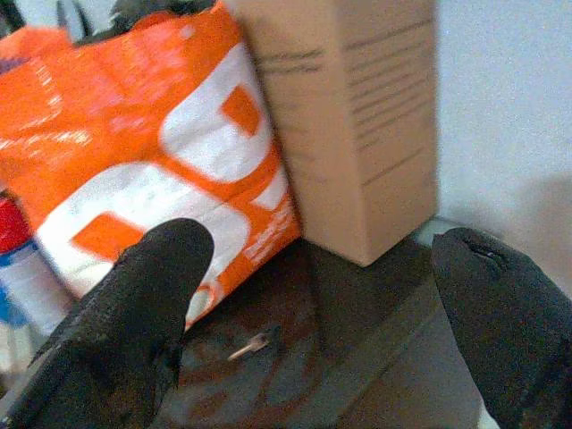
Q1. Tell me the distance between the camera and the point at [342, 273].
A1. About 19.8 in.

Q2. Tell me the distance between the camera and the point at [277, 357].
A2. About 16.5 in.

Q3. Tell me the distance between the camera and the point at [288, 105].
A3. About 16.8 in.

Q4. Tell me the distance between the camera and the point at [347, 21].
A4. About 13.6 in.

Q5. Tell me the distance between the camera and the point at [404, 68].
A5. About 16.3 in.

